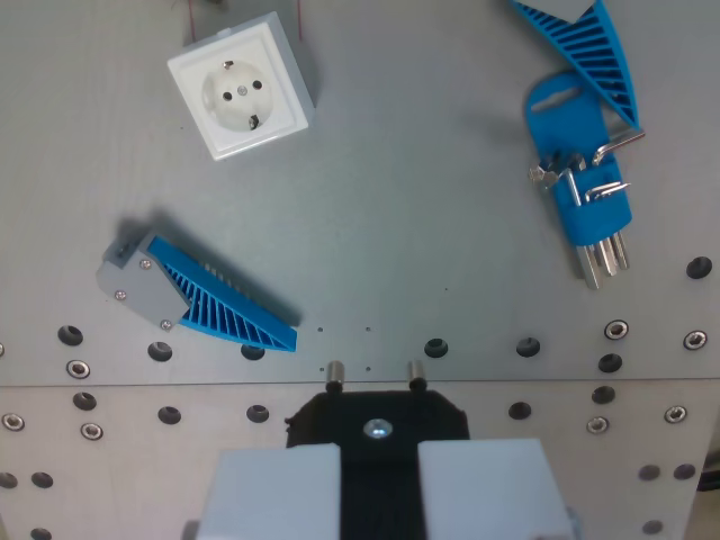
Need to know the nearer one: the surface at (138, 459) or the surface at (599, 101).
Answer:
The closer one is the surface at (599, 101).
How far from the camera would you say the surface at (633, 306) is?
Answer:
The camera is 51.2 cm from the surface at (633, 306).
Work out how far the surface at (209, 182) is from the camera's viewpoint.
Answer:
Somewhere near 45.7 cm.
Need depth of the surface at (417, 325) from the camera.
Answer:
Somewhere near 51.4 cm.
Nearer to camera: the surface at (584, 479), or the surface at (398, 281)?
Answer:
The surface at (398, 281), by the look of it.
